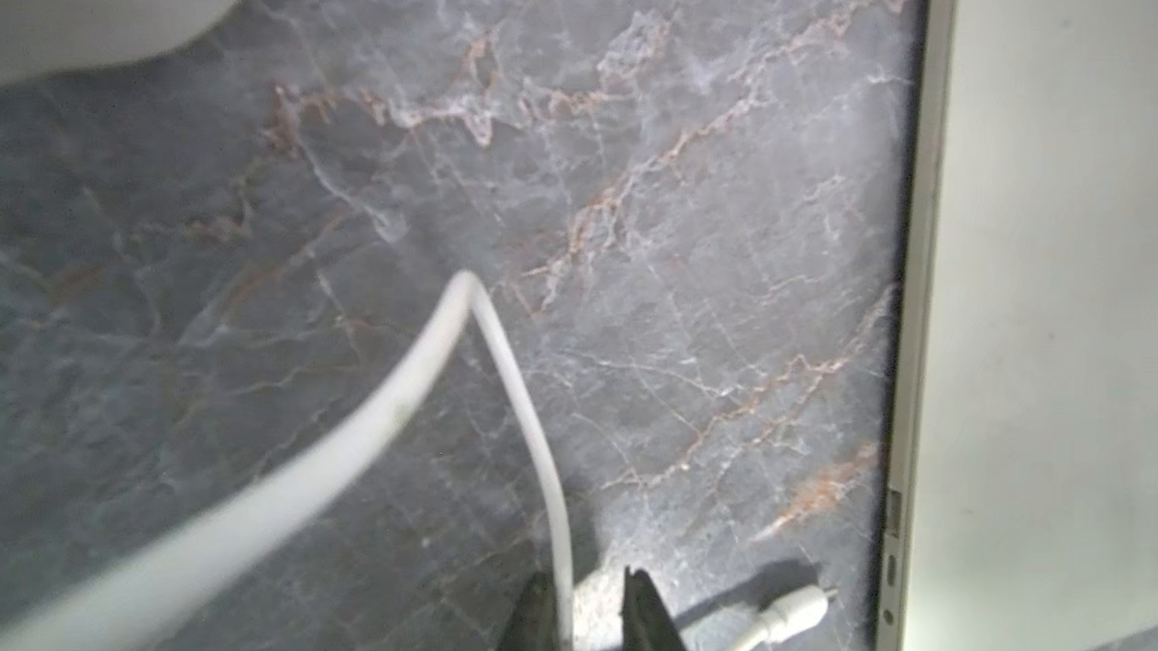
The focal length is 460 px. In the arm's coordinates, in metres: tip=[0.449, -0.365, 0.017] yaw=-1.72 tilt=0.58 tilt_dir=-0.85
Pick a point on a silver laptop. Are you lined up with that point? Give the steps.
Silver laptop: pixel (1069, 503)
Spot straight below the gripper: (574, 574)
Gap right in the image: about 0.167 m
Gap up in the image: about -0.004 m
Image right, in the arm's axes = (cos(yaw), sin(yaw)) = (cos(-1.72), sin(-1.72)) = (-0.149, -0.989)
Image up, in the arm's axes = (-sin(yaw), cos(yaw)) = (0.989, -0.149)
Move = gap right * image right + gap up * image up = 0.167 * (-0.149, -0.989) + (-0.004) * (0.989, -0.149) = (-0.029, -0.165) m
Target = tip + move = (0.449, -0.365) + (-0.029, -0.165) = (0.420, -0.530) m
Length of the move = sqrt((-0.029)^2 + (-0.165)^2) = 0.168 m
Lined up (within 0.02 m)? 0.168 >= 0.02, so no
